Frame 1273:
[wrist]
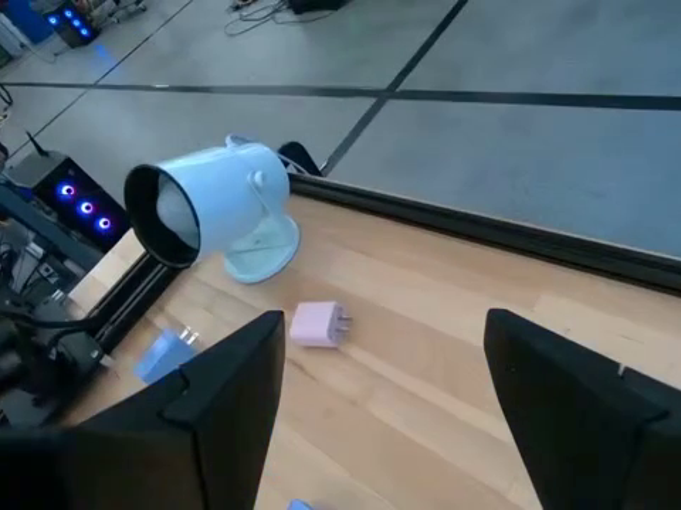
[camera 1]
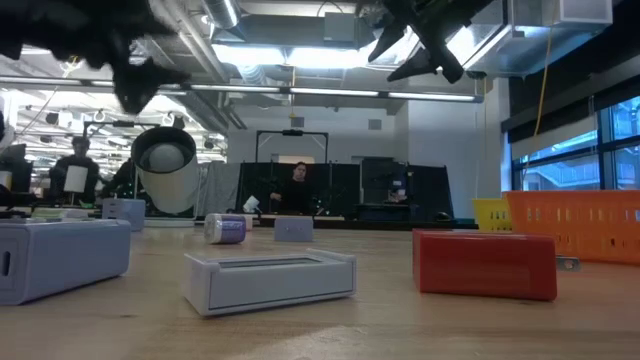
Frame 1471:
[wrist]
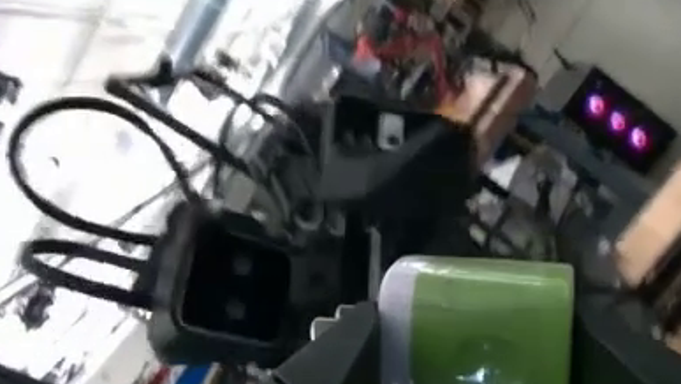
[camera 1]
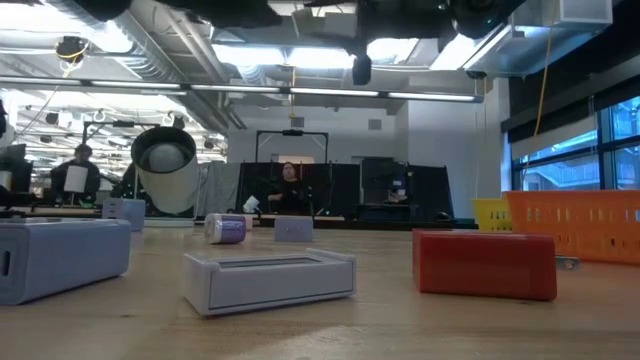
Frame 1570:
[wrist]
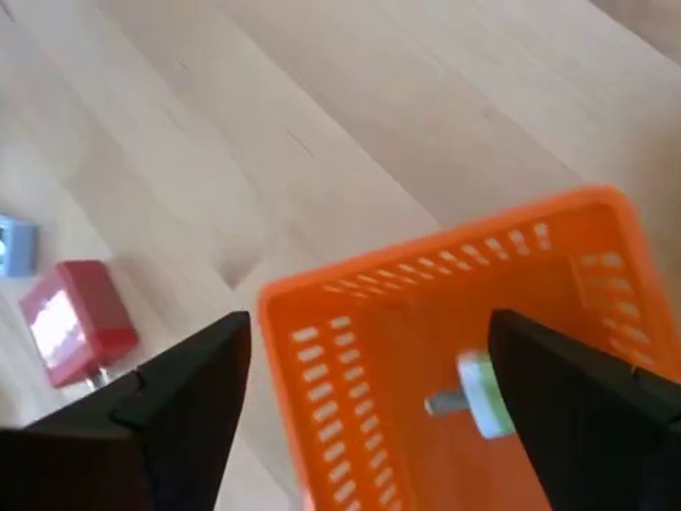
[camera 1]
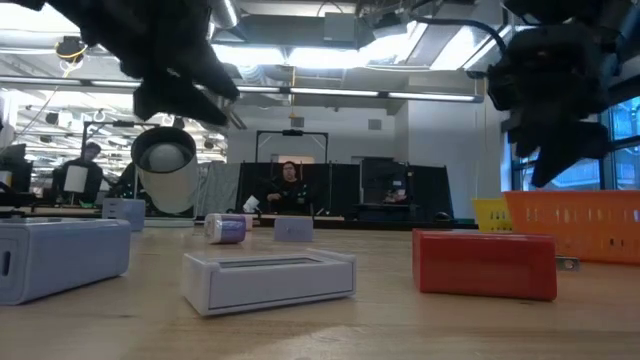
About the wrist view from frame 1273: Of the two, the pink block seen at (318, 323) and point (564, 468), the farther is the pink block seen at (318, 323).
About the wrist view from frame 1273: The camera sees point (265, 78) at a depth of 299.3 cm.
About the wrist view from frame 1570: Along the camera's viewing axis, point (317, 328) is 17.6 cm out.
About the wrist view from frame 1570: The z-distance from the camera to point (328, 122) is 20.8 cm.
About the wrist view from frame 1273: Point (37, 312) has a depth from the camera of 65.3 cm.
